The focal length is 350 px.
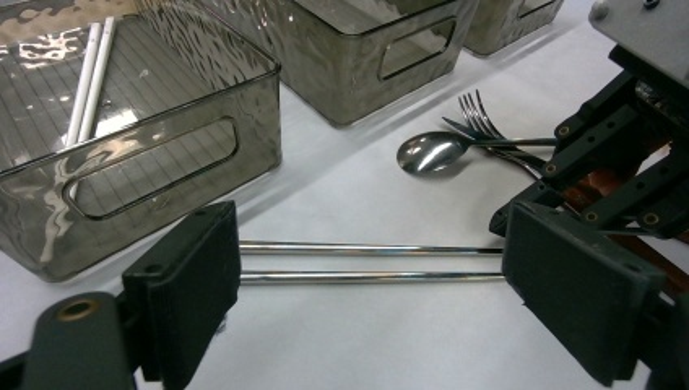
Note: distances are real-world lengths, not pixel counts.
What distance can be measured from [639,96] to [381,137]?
15.6cm

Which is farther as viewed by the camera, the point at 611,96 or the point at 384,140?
the point at 384,140

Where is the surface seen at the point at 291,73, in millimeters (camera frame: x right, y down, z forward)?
(-42, -98, 284)

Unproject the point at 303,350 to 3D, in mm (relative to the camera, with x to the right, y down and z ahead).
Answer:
(-21, 77, 175)

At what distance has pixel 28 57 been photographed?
0.972 ft

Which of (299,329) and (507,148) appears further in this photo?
(507,148)

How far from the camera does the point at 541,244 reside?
8.2 centimetres

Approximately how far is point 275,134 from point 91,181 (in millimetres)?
122

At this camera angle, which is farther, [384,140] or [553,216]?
[384,140]

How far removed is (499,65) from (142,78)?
1.084 ft

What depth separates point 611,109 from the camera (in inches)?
7.20

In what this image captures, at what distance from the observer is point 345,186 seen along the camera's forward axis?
0.792 ft

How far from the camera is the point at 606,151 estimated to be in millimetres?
182

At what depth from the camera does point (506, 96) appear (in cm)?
32.0

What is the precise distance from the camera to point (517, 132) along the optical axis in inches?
11.43

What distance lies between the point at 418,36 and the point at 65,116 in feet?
1.018

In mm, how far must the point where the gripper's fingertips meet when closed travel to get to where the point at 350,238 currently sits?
105

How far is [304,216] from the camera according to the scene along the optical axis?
0.733ft

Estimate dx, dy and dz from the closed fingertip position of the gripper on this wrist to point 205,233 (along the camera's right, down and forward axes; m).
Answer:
(-0.040, 0.001, -0.035)

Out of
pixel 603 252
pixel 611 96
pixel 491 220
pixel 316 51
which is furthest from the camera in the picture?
pixel 316 51

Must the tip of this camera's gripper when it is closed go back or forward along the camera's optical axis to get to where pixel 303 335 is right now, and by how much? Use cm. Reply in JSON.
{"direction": "forward", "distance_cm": 6.5}

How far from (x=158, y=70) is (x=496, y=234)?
29.5 centimetres

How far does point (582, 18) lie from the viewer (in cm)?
43.1

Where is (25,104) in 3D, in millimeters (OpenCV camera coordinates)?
(-239, -68, 262)

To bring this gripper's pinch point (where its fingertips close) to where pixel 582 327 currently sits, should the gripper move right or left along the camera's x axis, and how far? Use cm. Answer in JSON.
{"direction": "right", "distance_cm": 3.9}

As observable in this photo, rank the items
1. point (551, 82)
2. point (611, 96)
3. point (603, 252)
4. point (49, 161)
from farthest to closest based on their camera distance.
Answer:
1. point (551, 82)
2. point (611, 96)
3. point (49, 161)
4. point (603, 252)

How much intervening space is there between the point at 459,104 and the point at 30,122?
1.088 ft
